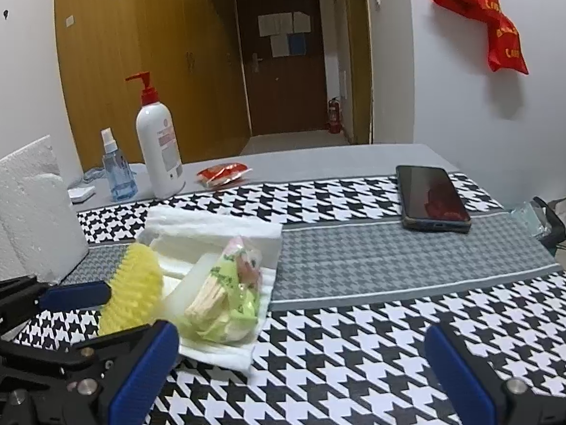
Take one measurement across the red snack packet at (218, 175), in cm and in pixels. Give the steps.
Actual size ≈ 7.2 cm
Endpoints: (201, 182), (245, 165)
Size in pixels = √((245 − 201)² + (182 − 165)²) = 47 px
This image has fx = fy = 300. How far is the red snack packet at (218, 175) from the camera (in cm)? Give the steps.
Depth = focal length × actual size / size in pixels = 300 × 7.2 / 47 = 46.0 cm
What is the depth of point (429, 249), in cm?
26.3
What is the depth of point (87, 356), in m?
0.10
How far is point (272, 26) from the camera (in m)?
3.02
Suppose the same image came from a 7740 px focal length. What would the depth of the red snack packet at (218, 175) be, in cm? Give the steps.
Depth = focal length × actual size / size in pixels = 7740 × 7.2 / 47 = 1185.7 cm
